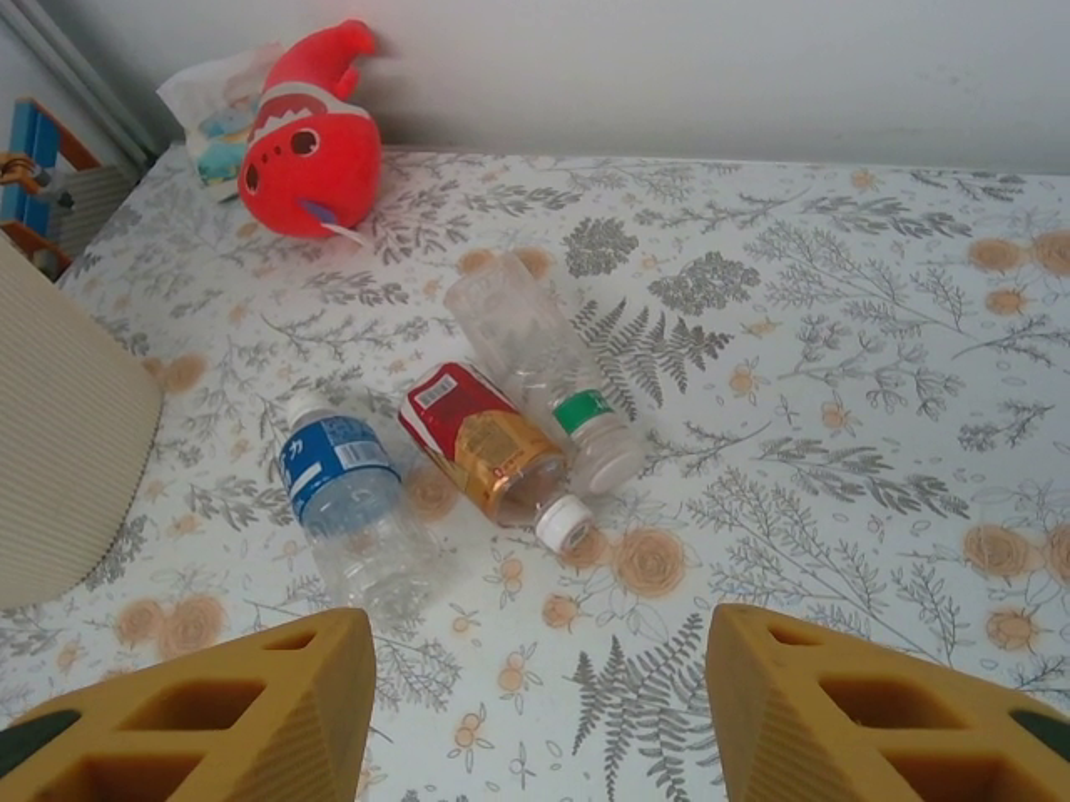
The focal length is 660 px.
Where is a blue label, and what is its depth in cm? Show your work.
Pixel: (336, 446)
Opposite edges: (283, 480), (379, 441)
Apparent size = √((379 - 283)² + (480 - 441)²) = 104 px
True size ≈ 6.0 cm
Distance = focal length × true size / apparent size = 660 × 6.0 / 104 = 38.1 cm
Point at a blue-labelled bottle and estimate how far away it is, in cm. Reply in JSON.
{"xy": [373, 552], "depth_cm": 38.5}
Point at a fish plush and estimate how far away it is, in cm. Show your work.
Pixel: (313, 157)
Opposite edges: (253, 128), (377, 128)
Apparent size = 377 - 253 = 124 px
True size ≈ 10.1 cm
Distance = focal length × true size / apparent size = 660 × 10.1 / 124 = 53.8 cm
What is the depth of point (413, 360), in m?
0.489
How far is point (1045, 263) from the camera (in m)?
0.410
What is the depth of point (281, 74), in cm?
56.8
